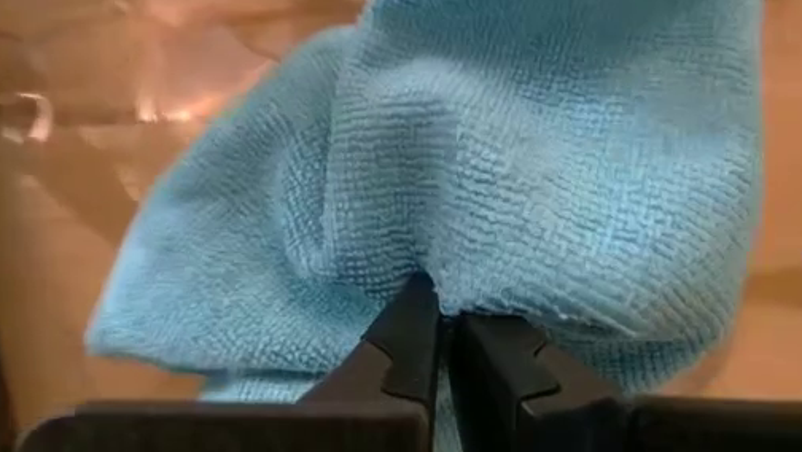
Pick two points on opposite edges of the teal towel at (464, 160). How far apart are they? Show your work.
Real span ≈ 12.2 cm
Edge pixels: (180, 160), (761, 160)
Apparent span = 761 - 180 = 581 px
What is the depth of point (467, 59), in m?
0.104
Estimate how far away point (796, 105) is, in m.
0.155
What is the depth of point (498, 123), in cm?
9.6
